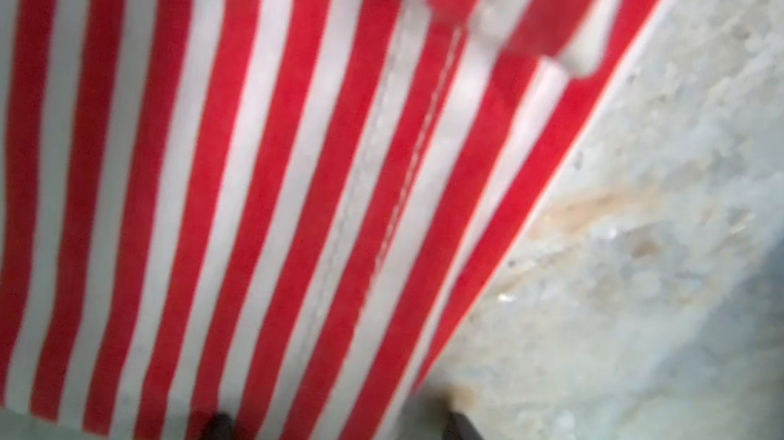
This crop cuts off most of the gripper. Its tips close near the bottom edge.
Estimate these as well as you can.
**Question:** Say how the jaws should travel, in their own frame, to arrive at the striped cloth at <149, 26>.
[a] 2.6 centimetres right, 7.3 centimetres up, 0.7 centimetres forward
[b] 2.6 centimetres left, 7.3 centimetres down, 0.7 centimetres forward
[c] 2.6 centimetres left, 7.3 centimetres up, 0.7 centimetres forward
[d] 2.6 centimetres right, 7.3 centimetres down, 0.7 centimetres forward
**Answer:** [c]

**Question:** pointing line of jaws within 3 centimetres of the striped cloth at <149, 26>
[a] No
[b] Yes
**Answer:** [a]

